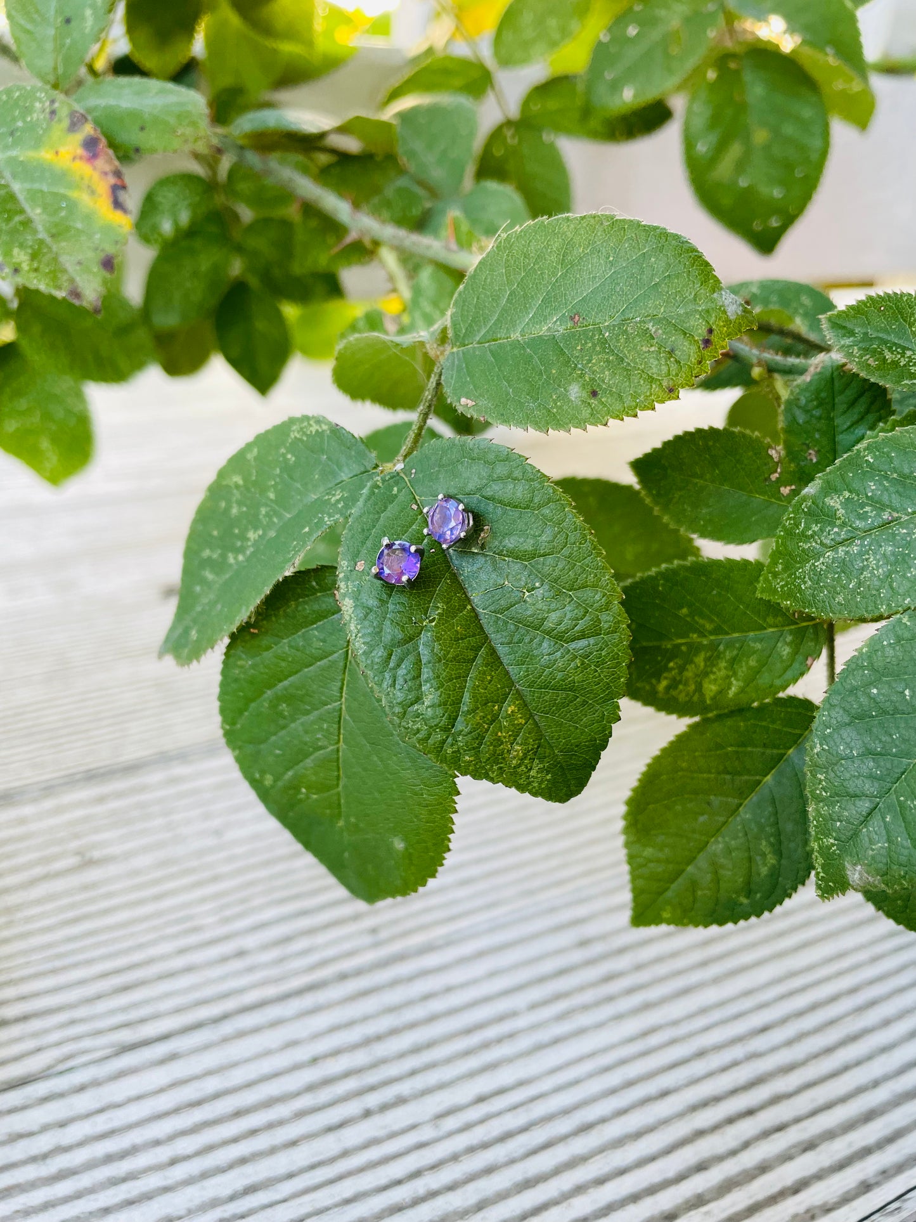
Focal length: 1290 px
Calculate the distance from the pair of earrings at (412, 555) to the green leaf at (490, 621). Answer in a sentence. -> It's about 1.3 centimetres.
distance from camera to the green leaf at (490, 621)? Tell me briefly. -> Roughly 16.7 centimetres from the viewpoint.
between pixel (25, 1031) and pixel (915, 310) which is further from camera
Answer in a sentence. -> Pixel (25, 1031) is the more distant one.
Depth estimate for pixel (553, 397), please. Answer in a sentence. -> It's roughly 17.4 centimetres from the lens.
Is the pair of earrings more remote from the camera than pixel (410, 1032)? (yes/no) -> no
